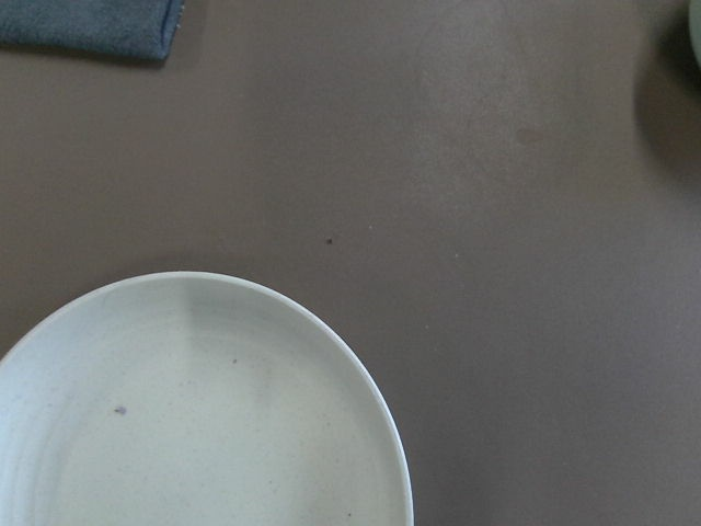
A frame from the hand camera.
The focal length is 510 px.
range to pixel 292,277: 25.0 cm
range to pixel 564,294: 24.0 cm
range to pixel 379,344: 24.2 cm
